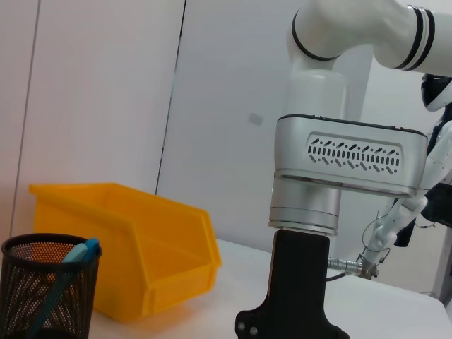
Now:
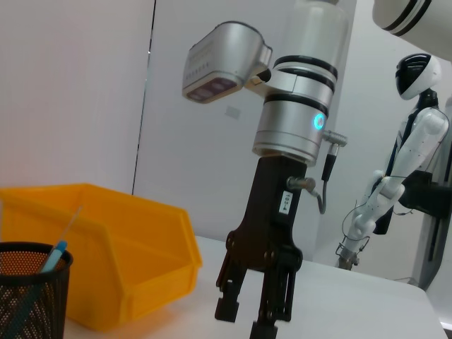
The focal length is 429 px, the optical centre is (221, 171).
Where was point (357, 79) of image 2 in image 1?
[381, 89]
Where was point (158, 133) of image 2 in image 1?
[182, 137]
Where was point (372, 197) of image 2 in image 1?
[394, 208]
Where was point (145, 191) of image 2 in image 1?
[168, 191]
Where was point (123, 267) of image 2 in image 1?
[146, 263]
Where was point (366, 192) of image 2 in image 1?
[388, 203]
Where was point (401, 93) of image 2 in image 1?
[426, 105]
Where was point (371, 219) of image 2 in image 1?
[393, 230]
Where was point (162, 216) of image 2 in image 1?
[184, 216]
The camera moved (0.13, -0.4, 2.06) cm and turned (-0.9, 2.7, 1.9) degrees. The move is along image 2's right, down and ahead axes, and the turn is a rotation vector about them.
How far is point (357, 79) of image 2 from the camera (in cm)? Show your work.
Same point in image 1: (381, 89)
Lens distortion: small
Without the rotation = (381, 89) rotated by (0.9, -2.7, -1.9) degrees = (356, 79)
Shift in x = 356 − 357 = -1 px, too small to triangulate
Depth by eye ≈ 250.5 cm
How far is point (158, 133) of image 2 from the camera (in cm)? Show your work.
Same point in image 1: (182, 137)
Lens distortion: small
Without the rotation = (182, 137) rotated by (0.9, -2.7, -1.9) degrees = (160, 132)
Shift in x = 160 − 158 = 2 px, too small to triangulate
Depth by eye ≈ 90.0 cm
